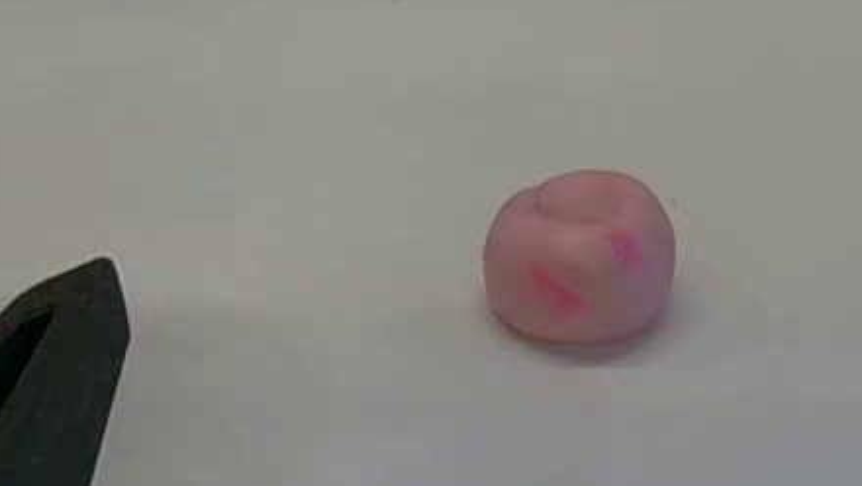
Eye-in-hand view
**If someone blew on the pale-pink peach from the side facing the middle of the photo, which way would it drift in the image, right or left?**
right

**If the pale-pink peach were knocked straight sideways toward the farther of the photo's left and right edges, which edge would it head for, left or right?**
left

